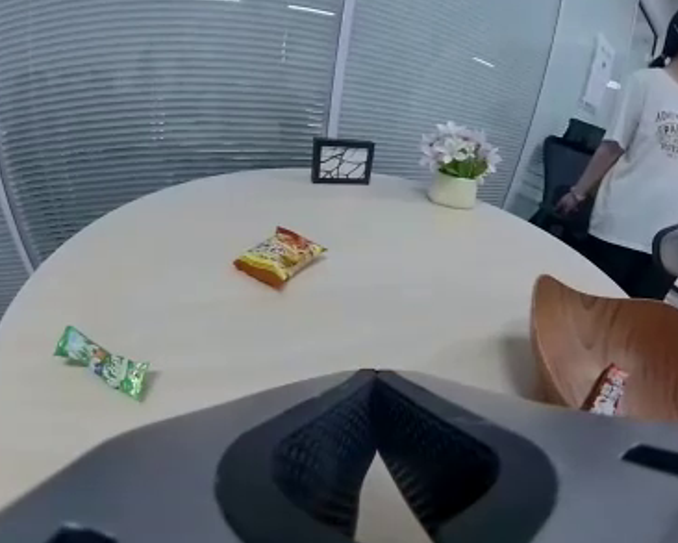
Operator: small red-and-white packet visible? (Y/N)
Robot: Y
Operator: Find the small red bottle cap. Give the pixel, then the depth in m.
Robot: I don't see any small red bottle cap in this image.
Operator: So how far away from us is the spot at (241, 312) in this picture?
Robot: ~0.30 meters
